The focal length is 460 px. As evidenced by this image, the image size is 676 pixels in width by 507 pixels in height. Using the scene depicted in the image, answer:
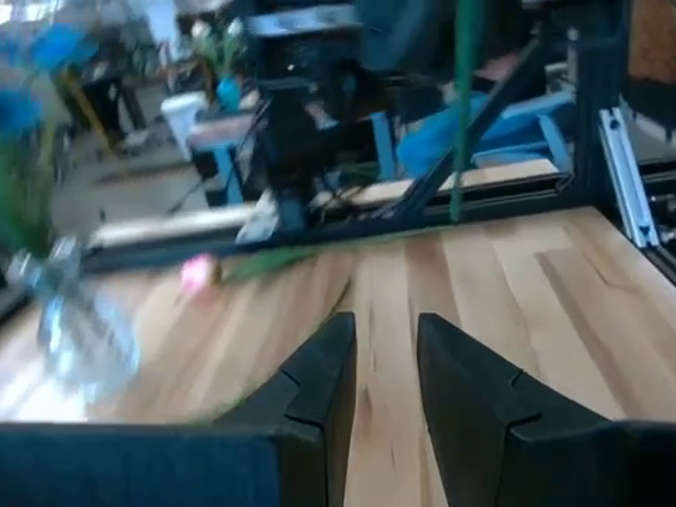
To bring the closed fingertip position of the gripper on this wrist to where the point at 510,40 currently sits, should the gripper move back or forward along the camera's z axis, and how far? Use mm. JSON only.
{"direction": "forward", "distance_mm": 101}

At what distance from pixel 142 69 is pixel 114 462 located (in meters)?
5.965

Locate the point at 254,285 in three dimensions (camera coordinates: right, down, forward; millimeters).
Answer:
(-98, 37, 536)

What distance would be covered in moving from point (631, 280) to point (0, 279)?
3.502m

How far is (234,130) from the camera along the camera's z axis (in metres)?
1.575

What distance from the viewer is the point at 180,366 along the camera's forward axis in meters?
0.428

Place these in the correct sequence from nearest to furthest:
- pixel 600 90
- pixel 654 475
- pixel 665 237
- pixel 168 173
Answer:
pixel 654 475 < pixel 600 90 < pixel 665 237 < pixel 168 173

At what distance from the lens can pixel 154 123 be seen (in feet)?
17.667

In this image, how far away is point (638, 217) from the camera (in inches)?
17.67

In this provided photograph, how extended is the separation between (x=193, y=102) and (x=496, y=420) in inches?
194.25

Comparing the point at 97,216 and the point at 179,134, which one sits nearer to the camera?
the point at 97,216

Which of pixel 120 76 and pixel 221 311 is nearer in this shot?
pixel 221 311

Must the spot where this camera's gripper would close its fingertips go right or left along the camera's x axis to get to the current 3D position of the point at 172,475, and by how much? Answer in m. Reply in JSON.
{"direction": "left", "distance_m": 0.026}

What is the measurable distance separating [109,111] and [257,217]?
17.857ft

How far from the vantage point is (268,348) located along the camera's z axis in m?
0.424

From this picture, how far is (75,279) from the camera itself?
1.290 feet

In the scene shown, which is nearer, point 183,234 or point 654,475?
point 654,475

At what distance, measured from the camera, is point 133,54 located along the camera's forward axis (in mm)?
5128

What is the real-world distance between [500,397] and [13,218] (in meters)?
0.378

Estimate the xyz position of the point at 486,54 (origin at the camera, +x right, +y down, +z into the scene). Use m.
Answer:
(0.068, -0.092, 0.208)

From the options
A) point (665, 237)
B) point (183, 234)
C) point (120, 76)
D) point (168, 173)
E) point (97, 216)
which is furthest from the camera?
point (120, 76)

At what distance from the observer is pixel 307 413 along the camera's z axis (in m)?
0.061

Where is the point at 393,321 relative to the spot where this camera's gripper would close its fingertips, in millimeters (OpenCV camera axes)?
(38, 43, 310)

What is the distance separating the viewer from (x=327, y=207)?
0.620 m

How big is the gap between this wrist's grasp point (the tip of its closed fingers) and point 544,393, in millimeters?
46

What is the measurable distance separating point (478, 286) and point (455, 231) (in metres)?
0.121

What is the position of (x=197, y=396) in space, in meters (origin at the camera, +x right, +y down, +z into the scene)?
(-0.118, 0.121, 0.386)
